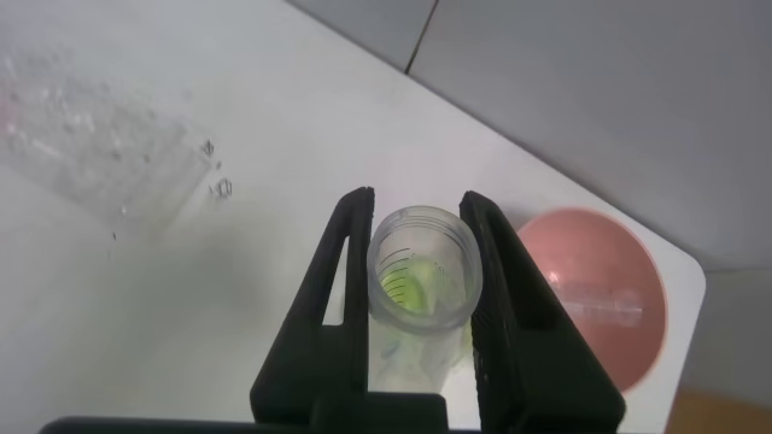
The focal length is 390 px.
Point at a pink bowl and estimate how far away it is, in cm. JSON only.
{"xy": [591, 257], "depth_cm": 35.2}
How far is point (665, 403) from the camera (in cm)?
37.8
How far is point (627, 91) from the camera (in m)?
0.284
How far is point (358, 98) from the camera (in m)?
0.377
